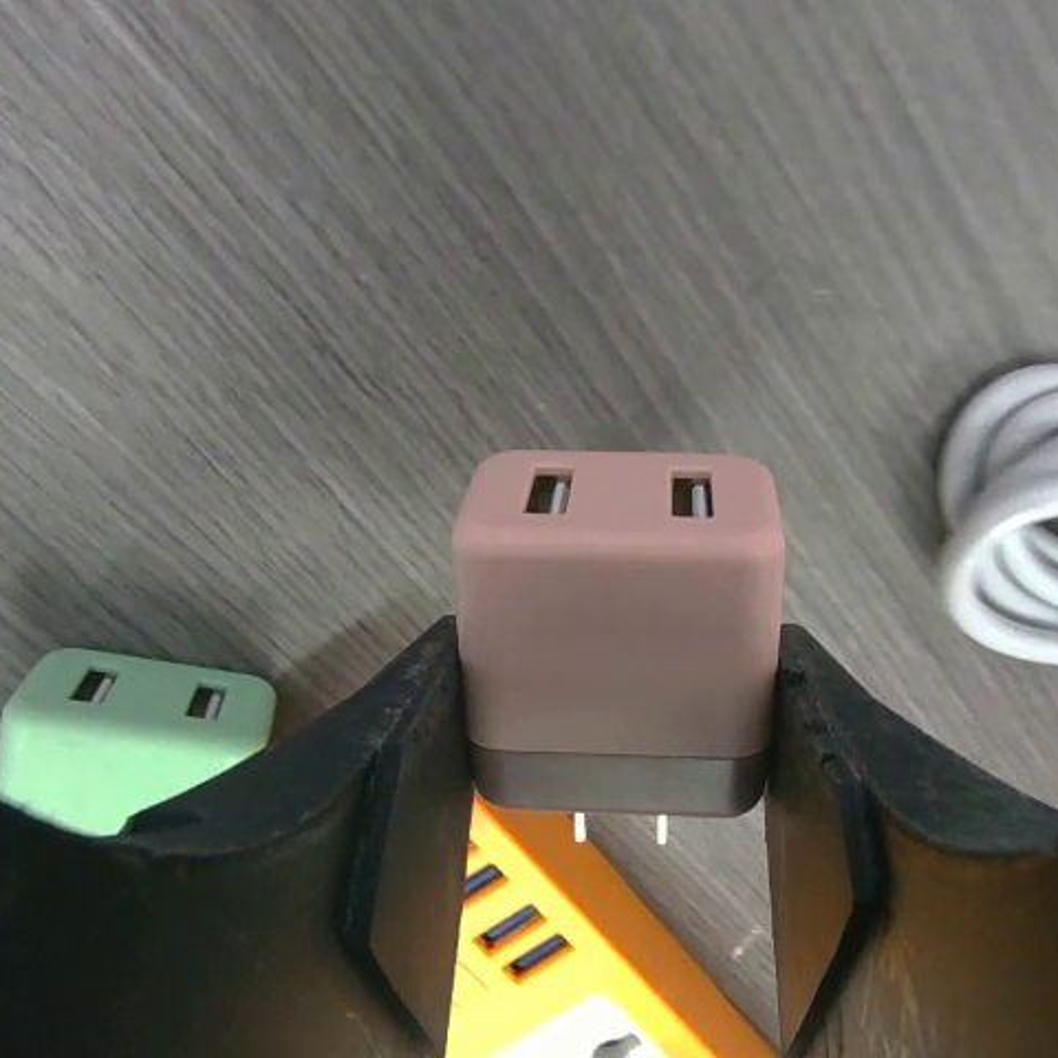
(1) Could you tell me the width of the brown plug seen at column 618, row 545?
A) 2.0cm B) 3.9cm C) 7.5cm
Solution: B
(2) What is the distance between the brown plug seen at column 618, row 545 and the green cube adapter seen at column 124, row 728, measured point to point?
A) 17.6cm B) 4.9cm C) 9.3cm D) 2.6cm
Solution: C
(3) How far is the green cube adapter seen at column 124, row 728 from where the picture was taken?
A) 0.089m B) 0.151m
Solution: B
